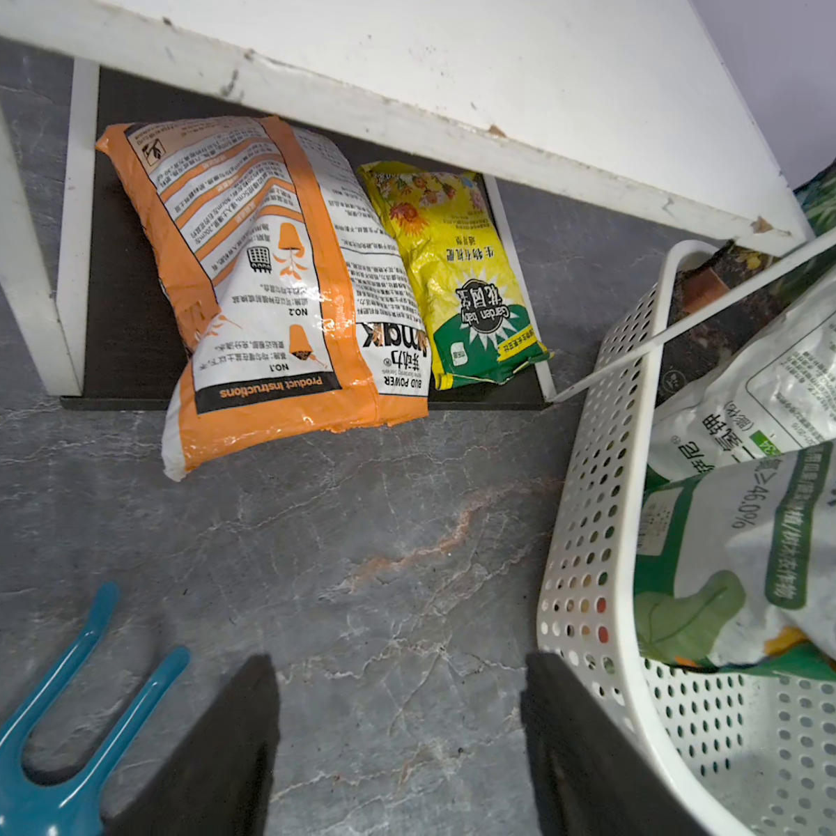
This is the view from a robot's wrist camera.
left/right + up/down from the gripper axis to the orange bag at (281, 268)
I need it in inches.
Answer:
left by 1.9, then up by 2.0
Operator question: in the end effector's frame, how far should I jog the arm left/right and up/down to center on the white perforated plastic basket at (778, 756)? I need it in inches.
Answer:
right by 9.7, then down by 9.2
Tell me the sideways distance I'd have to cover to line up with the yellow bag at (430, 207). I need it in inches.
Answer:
right by 0.8
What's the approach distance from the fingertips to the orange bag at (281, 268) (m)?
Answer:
0.139
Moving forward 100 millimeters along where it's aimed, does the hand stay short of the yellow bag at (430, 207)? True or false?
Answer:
True
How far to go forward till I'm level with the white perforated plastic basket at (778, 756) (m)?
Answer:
0.114
